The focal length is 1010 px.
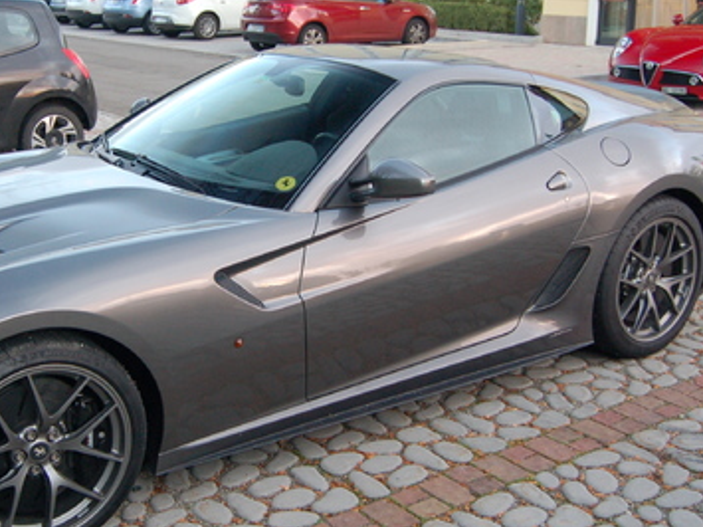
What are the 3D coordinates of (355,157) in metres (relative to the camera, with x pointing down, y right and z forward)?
(-0.40, 0.01, 3.79)

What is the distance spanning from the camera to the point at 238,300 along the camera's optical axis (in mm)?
3357

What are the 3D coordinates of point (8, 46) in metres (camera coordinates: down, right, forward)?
(-1.83, -2.89, 8.32)

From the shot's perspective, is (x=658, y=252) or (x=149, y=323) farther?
(x=658, y=252)

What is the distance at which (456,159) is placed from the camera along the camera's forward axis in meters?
4.16

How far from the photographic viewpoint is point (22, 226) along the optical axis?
3388 millimetres

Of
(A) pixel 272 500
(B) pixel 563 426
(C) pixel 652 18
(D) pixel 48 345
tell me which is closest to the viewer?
(D) pixel 48 345

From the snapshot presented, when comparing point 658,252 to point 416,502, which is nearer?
point 416,502

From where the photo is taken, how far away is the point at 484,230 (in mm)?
4043

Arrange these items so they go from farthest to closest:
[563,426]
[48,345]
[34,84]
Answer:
1. [34,84]
2. [563,426]
3. [48,345]

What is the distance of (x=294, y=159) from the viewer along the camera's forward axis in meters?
3.84

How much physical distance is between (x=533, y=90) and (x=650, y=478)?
69.2 inches

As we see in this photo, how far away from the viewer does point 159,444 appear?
10.9 feet

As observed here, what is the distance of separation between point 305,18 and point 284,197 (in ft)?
59.2

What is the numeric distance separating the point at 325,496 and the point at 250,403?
1.45ft

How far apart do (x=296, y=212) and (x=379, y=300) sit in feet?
1.46

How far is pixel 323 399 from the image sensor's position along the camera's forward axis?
12.0ft

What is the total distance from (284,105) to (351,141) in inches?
19.0

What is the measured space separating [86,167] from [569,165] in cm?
205

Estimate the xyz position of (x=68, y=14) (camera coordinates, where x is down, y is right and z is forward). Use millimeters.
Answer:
(-7516, -8550, 29871)

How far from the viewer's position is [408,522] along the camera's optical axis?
3.44m

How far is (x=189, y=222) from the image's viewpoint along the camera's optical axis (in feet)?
11.4

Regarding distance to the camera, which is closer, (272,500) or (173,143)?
(272,500)
